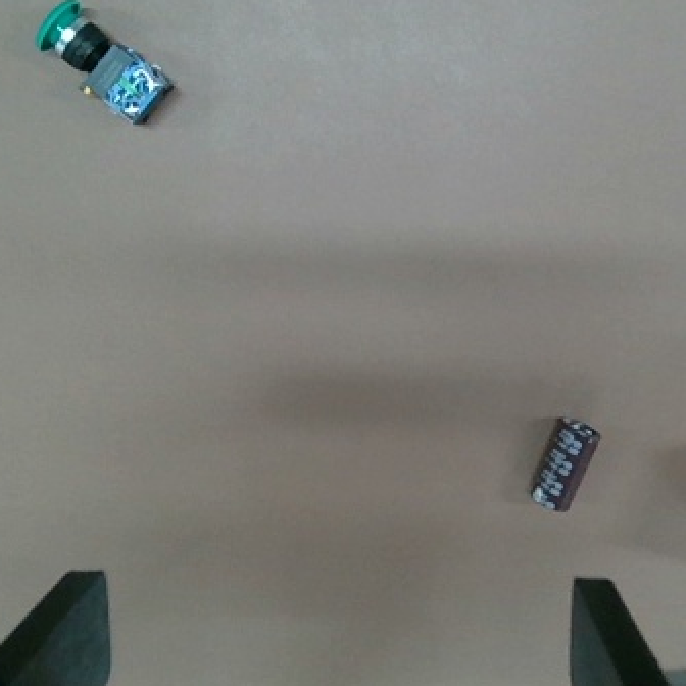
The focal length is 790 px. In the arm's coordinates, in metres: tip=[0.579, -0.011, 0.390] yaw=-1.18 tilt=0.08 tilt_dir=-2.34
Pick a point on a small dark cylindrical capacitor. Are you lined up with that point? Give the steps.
Small dark cylindrical capacitor: pixel (572, 439)
Where the gripper would land: (360, 290)
Offset right in the image ~ 0.147 m
Offset up in the image ~ -0.105 m
Image right, in the arm's axes = (cos(yaw), sin(yaw)) = (cos(-1.18), sin(-1.18)) = (0.381, -0.925)
Image up, in the arm's axes = (-sin(yaw), cos(yaw)) = (0.925, 0.381)
Move = offset right * image right + offset up * image up = 0.147 * (0.381, -0.925) + (-0.105) * (0.925, 0.381) = (-0.041, -0.176) m
Target = tip + move = (0.579, -0.011) + (-0.041, -0.176) = (0.538, -0.187) m
Length of the move = sqrt((-0.041)**2 + (-0.176)**2) = 0.181 m
Lined up (within 0.02 m)? 0.181 >= 0.02, so no
